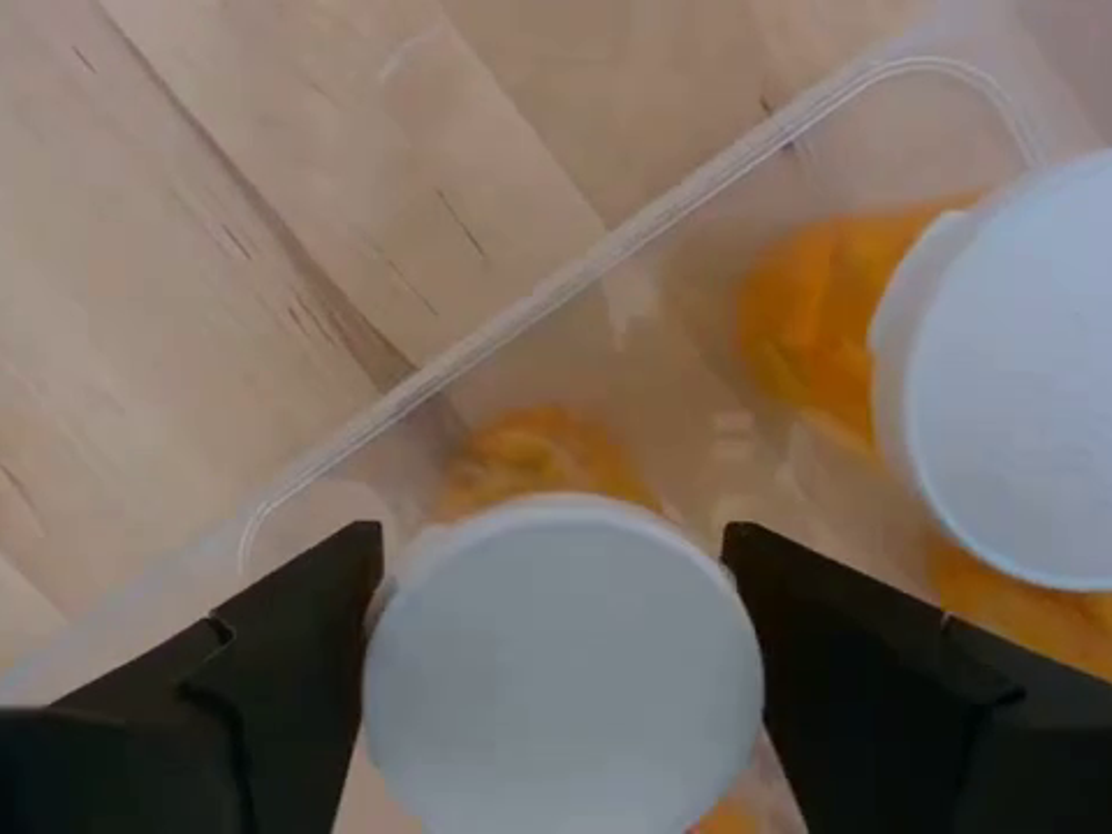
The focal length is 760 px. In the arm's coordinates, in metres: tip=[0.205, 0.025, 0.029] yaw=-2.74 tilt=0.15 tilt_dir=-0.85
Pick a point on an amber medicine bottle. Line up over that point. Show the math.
Amber medicine bottle: pixel (566, 698)
Going straight down, the gripper lands at: (564, 550)
Gap right in the image: about 0.000 m
Gap up in the image: about -0.009 m
Image right, in the arm's axes = (cos(yaw), sin(yaw)) = (cos(-2.74), sin(-2.74)) = (-0.920, -0.391)
Image up, in the arm's axes = (-sin(yaw), cos(yaw)) = (0.391, -0.920)
Move = gap right * image right + gap up * image up = 0.000 * (-0.920, -0.391) + (-0.009) * (0.391, -0.920) = (-0.004, 0.008) m
New position = tip + move = (0.205, 0.025) + (-0.004, 0.008) = (0.201, 0.033) m
Length of the move = sqrt((-0.004)^2 + 0.008^2) = 0.009 m
Lined up already (within 0.02 m)? 0.009 < 0.02, so yes
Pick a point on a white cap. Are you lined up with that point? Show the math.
White cap: pixel (1087, 348)
Going straight down, the gripper lands at: (564, 550)
Gap right in the image: about 0.050 m
Gap up in the image: about 0.033 m
Image right, in the arm's axes = (cos(yaw), sin(yaw)) = (cos(-2.74), sin(-2.74)) = (-0.920, -0.391)
Image up, in the arm's axes = (-sin(yaw), cos(yaw)) = (0.391, -0.920)
Move = gap right * image right + gap up * image up = 0.050 * (-0.920, -0.391) + 0.033 * (0.391, -0.920) = (-0.033, -0.050) m
New position = tip + move = (0.205, 0.025) + (-0.033, -0.050) = (0.172, -0.025) m
Length of the move = sqrt((-0.033)^2 + (-0.050)^2) = 0.060 m
Lined up (within 0.02 m)? 0.060 >= 0.02, so no
